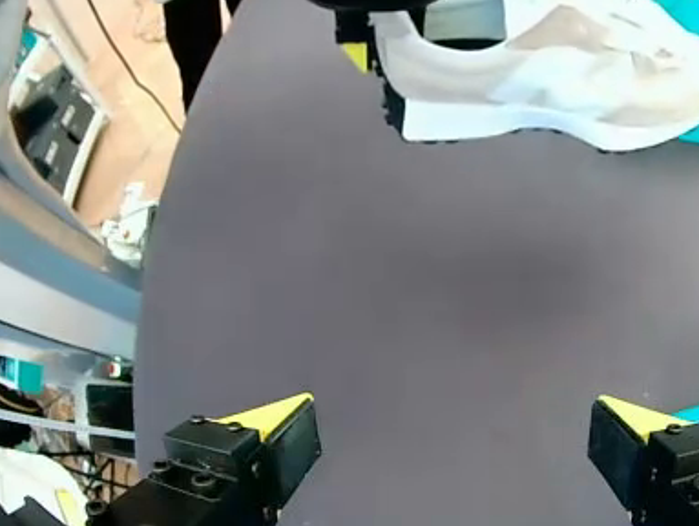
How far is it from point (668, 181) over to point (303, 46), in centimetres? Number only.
63.3
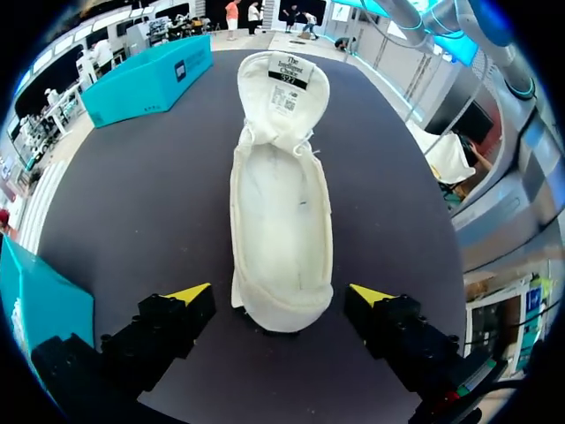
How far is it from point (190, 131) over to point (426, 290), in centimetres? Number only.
49.5
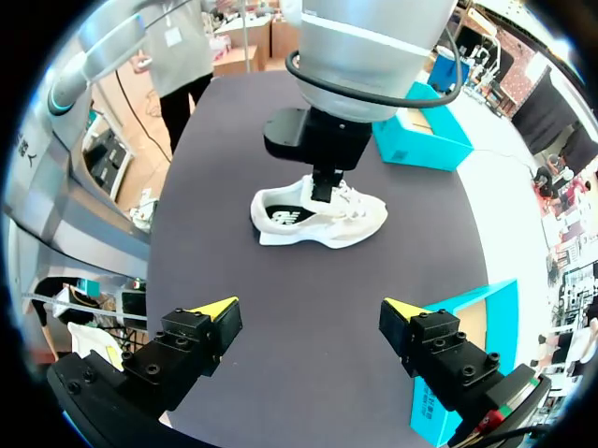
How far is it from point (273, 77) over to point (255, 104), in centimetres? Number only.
23.8
